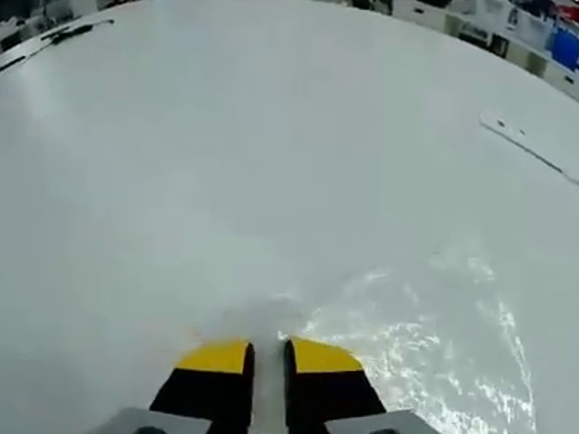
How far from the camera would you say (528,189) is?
224 millimetres

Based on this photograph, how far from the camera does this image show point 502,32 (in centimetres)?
135.9

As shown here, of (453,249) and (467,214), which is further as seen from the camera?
(467,214)

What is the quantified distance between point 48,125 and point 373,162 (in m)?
0.349

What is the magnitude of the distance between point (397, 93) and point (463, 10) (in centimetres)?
210.7

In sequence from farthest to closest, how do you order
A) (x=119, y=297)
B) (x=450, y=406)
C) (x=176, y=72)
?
1. (x=176, y=72)
2. (x=119, y=297)
3. (x=450, y=406)

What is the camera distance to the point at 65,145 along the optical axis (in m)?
0.227

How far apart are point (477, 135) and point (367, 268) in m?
0.235

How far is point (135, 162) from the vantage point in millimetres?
214

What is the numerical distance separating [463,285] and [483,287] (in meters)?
0.016

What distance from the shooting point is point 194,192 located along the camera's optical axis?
0.196 m

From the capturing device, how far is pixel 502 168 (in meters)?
0.243

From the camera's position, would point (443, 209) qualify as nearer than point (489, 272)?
No

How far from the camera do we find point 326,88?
0.322 meters

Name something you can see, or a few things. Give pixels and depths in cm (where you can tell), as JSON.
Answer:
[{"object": "clear plastic zip bag", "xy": [453, 378]}, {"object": "thin dark strip", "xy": [556, 168]}, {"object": "white desk", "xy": [238, 156], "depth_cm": 22.4}]

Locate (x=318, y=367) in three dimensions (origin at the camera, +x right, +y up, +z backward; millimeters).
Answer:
(10, -48, -87)

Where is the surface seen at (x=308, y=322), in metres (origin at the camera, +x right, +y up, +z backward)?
(0.010, -0.052, -0.141)

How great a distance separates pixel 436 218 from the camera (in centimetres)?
19.3
